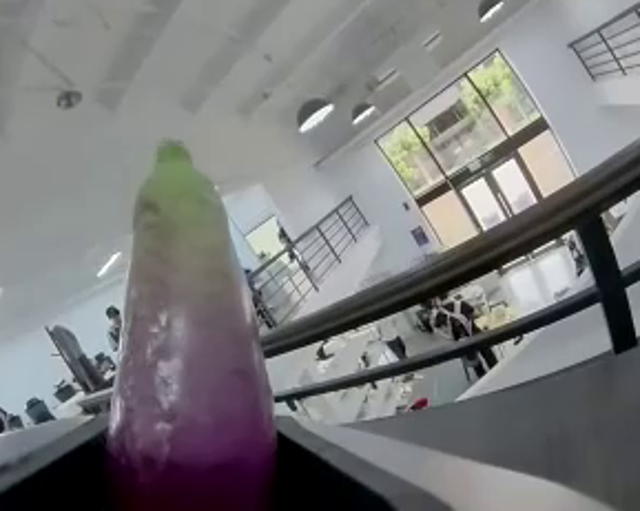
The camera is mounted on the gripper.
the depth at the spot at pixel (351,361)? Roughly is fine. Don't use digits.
five hundred twenty-six centimetres

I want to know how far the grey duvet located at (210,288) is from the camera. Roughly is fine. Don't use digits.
not in frame

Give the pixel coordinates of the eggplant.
(189,456)

